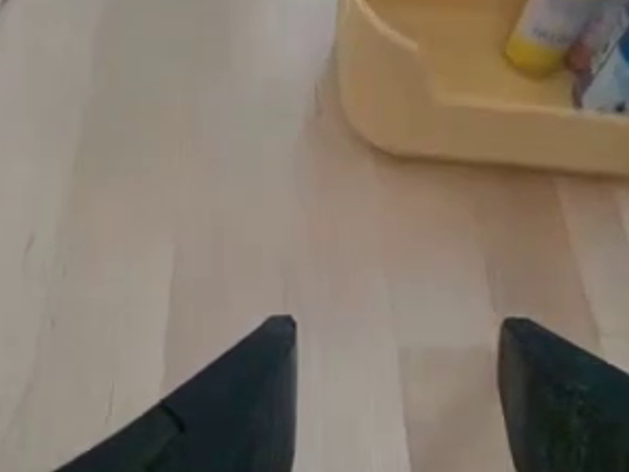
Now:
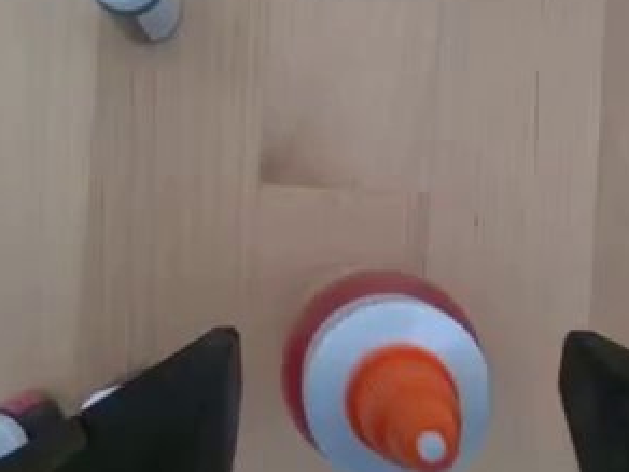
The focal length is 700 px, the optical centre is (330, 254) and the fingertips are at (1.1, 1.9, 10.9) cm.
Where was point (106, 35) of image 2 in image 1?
out of view
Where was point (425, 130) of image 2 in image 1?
[12, 438]
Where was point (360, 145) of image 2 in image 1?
out of view
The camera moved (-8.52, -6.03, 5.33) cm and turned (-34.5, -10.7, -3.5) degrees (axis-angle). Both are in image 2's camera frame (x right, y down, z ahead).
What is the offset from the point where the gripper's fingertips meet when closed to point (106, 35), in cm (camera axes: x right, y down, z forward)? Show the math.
Same point in image 1: out of view, so can't triangulate
Depth ≈ 18.4 cm
Right of the camera = (x - centre x) × depth / focal length = (106 - 330) × 18.4 / 700 = -5.9 cm
Down from the camera = (y - centre y) × depth / focal length = (35 - 254) × 18.4 / 700 = -5.8 cm
From the fingertips = (right, down, depth) - fingertips = (-5.9, -5.8, 18.4) - (1.1, 1.9, 10.9) = (-7.0, -7.7, 7.5) cm
Would closing now pinch that exact spot? no
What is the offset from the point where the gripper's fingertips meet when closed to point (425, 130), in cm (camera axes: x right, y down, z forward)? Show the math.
Same point in image 1: (12, 438)
Lens distortion: small
With the camera's turn undone = (12, 438) rotated by (34.5, 10.7, 3.5) degrees = (157, -12)
Shift in x = 157 - 425 = -268 px
Pixels from centre = 157 - 330 = -173 px
Depth = (focal length × move right - pixels from centre × move ahead) / shift = (700 × (-8.52) - (-173) × 5.33) / (-268) = (-5964 - (-922.09)) / (-268) = -5041.91 / (-268) = 18.8 cm
Right of the camera = (x - centre x) × depth / focal length = (425 - 330) × 18.8 / 700 = 2.6 cm
Down from the camera = (y - centre y) × depth / focal length = (130 - 254) × 18.8 / 700 = -3.3 cm
From the fingertips = (right, down, depth) - fingertips = (2.6, -3.3, 18.8) - (1.1, 1.9, 10.9) = (1.5, -5.2, 7.9) cm
Would closing now pinch that exact spot? no
